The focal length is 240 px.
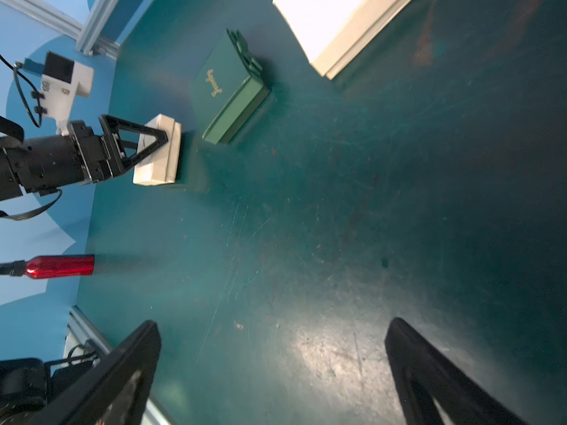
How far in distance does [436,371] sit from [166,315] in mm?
331

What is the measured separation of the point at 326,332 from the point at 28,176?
33.4 centimetres

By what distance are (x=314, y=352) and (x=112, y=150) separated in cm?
29.2

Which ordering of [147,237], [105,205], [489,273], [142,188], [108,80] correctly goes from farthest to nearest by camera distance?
[108,80], [105,205], [142,188], [147,237], [489,273]

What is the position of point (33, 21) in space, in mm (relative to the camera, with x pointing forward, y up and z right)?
(570, 473, -665)

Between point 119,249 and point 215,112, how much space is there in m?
0.372

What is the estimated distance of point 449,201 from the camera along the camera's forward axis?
147mm

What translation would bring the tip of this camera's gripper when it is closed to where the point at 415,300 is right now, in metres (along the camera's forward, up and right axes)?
(0.055, -0.001, 0.081)

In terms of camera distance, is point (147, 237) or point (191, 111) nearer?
point (191, 111)

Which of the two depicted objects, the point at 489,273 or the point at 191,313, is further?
the point at 191,313

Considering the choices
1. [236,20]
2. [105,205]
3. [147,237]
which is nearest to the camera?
[236,20]

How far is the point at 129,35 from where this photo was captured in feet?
2.061

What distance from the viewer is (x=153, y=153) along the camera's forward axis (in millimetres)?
323

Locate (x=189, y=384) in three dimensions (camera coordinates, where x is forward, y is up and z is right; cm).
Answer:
(26.8, -18.1, -10.7)

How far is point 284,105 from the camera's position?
0.235 meters

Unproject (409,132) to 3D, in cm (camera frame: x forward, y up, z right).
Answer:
(16.4, 5.0, 8.3)

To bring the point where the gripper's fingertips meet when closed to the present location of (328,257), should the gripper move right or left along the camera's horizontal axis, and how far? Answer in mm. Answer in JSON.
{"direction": "right", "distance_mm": 36}

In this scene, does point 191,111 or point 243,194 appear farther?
point 191,111

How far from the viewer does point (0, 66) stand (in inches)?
20.56

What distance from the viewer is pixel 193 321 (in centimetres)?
28.0

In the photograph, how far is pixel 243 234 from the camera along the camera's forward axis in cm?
24.7

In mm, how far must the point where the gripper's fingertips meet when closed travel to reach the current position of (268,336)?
129

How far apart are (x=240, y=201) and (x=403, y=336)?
0.196 m

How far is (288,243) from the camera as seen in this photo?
0.696 feet

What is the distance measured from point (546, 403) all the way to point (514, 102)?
0.444ft

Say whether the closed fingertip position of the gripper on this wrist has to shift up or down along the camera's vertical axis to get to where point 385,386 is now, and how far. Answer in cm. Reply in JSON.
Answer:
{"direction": "down", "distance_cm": 5.2}

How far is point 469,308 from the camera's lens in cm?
13.6
